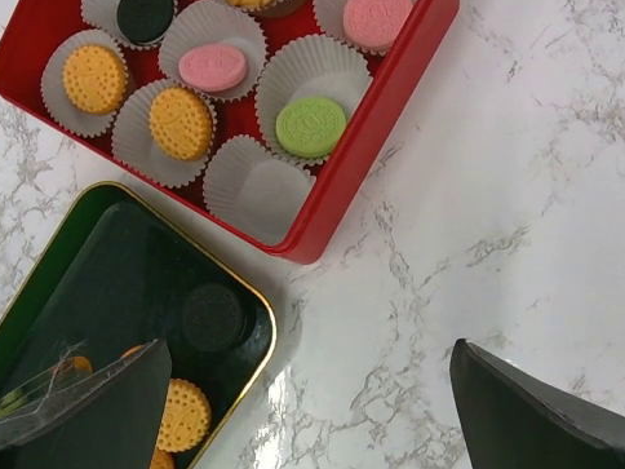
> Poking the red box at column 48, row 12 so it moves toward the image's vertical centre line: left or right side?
left
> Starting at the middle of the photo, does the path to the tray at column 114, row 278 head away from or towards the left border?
towards
